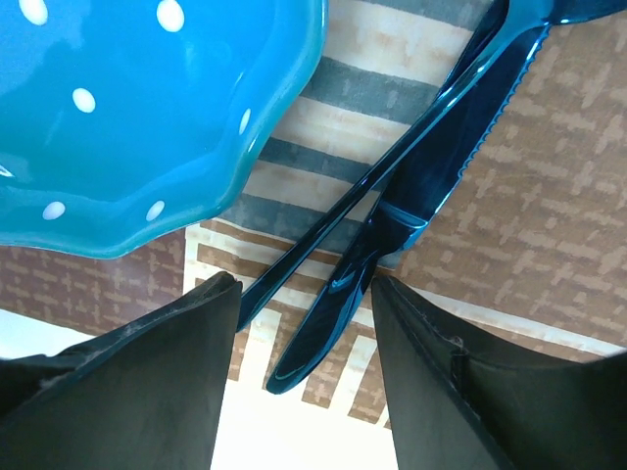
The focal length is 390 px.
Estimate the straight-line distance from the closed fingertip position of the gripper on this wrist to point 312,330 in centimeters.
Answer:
2.9

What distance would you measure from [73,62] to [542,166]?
0.146 metres

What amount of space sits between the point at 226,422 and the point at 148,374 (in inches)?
6.50

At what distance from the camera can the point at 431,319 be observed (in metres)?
0.094

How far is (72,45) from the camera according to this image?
11.3 centimetres

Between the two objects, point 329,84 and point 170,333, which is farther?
point 329,84

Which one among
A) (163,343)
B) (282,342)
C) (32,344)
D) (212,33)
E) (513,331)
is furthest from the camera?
(32,344)

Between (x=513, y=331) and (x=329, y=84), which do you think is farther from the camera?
(x=513, y=331)

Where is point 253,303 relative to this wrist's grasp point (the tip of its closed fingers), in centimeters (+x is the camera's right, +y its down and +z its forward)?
(-2.2, 1.1, 1.3)

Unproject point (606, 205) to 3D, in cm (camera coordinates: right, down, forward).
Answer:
(9.2, -0.8, 11.8)

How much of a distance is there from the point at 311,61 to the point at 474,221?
0.253 ft

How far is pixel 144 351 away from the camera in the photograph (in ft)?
0.235

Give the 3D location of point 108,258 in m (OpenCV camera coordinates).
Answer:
(-0.071, 0.009, 0.134)

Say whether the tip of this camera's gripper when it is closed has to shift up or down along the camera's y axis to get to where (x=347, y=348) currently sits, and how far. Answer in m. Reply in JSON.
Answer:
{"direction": "down", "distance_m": 0.033}

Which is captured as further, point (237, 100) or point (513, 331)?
point (513, 331)

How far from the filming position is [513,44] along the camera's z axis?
3.86 inches

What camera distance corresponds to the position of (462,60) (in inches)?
4.12

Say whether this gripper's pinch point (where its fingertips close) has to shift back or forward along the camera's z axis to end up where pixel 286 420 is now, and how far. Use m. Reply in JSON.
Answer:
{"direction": "forward", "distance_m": 0.052}

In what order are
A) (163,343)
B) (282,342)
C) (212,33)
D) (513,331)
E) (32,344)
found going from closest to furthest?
(163,343), (212,33), (513,331), (282,342), (32,344)

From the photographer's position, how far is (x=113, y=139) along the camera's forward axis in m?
0.126

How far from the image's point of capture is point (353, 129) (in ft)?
0.396

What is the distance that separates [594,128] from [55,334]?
247 millimetres

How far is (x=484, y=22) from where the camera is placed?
0.328ft

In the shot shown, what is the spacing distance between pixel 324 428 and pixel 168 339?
0.147m

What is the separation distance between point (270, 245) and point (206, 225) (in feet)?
0.087

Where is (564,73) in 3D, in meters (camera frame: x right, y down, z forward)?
(0.069, -0.043, 0.103)

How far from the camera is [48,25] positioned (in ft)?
0.364
